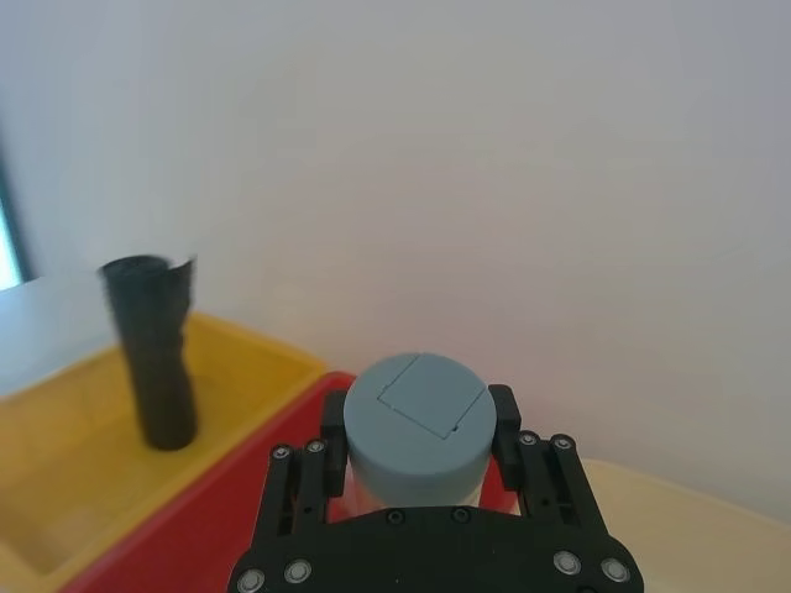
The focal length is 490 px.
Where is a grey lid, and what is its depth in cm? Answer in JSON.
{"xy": [413, 425], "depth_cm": 15.0}
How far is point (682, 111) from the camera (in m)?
0.27
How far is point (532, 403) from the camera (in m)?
0.39
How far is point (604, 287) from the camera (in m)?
0.33
